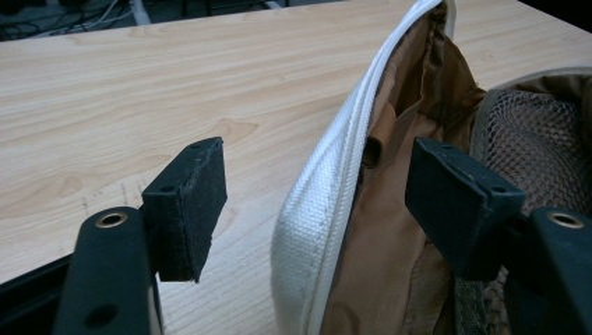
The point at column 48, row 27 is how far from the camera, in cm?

131.9 centimeters

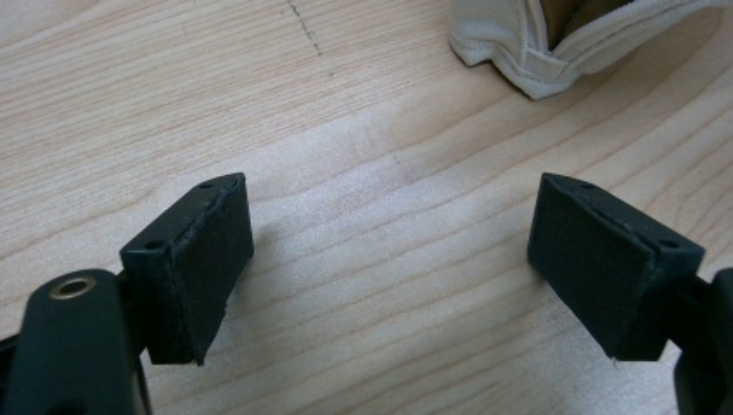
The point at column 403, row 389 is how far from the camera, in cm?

8.7 centimeters

